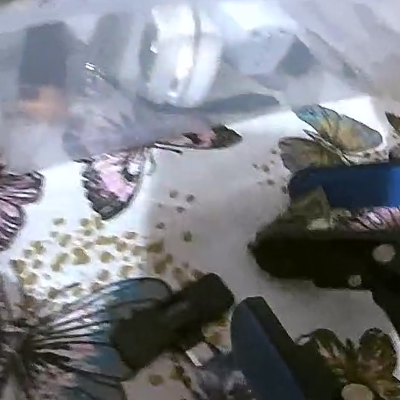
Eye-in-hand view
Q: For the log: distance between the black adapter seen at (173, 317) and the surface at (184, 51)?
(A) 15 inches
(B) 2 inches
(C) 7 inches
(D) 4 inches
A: D
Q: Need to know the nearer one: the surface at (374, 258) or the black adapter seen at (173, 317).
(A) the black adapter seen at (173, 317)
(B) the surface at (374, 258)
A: B
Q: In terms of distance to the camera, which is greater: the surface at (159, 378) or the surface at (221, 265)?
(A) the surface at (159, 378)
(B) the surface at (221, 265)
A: B
